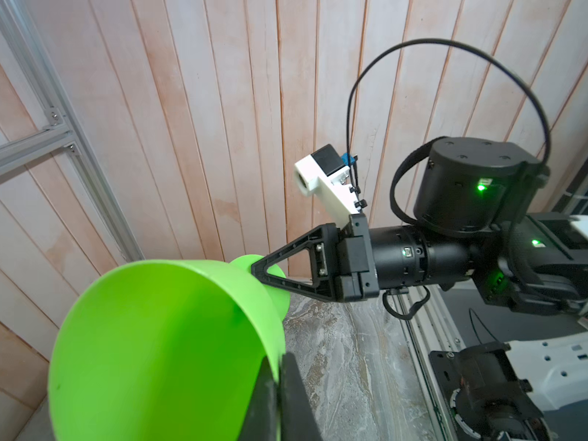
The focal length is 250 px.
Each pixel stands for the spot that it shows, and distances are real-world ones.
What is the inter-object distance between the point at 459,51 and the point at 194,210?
2.011 feet

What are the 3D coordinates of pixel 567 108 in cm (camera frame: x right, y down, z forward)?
(47.8, -18.2, 47.5)

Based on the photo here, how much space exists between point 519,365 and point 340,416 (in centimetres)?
26.6

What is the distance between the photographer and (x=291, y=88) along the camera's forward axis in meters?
0.47

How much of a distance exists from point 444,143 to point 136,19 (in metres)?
0.52

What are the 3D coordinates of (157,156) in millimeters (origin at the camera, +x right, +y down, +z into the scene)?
(-312, -136, 545)

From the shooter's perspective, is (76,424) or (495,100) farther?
(495,100)

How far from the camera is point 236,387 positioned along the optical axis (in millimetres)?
126

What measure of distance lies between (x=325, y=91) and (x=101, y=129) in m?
0.48

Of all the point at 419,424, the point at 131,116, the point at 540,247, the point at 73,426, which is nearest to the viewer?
the point at 73,426

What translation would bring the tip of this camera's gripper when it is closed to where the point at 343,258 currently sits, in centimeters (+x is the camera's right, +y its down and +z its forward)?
(4.9, -2.3, 12.2)

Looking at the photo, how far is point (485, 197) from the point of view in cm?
19.7

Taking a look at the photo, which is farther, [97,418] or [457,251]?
[457,251]

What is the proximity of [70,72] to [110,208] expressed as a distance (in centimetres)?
27.8

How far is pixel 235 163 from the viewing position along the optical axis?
1.817 ft

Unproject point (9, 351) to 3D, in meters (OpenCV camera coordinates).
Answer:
(-0.510, 0.219, 0.399)

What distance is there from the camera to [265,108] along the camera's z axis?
492mm

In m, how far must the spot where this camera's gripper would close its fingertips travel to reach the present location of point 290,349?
0.46

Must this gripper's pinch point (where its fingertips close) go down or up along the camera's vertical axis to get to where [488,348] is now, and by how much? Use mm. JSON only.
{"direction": "down", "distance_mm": 115}

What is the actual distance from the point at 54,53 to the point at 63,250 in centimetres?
36.3

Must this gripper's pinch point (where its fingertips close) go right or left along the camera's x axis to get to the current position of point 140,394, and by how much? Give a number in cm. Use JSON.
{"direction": "left", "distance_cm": 6.3}

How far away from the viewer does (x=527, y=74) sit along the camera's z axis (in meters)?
0.45

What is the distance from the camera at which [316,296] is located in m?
0.22

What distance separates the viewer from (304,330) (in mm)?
541

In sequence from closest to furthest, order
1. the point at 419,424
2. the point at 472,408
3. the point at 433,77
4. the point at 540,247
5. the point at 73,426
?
the point at 73,426 → the point at 540,247 → the point at 472,408 → the point at 419,424 → the point at 433,77

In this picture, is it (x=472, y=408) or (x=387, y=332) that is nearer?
(x=472, y=408)

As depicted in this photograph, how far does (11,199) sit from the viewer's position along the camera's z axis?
410 millimetres
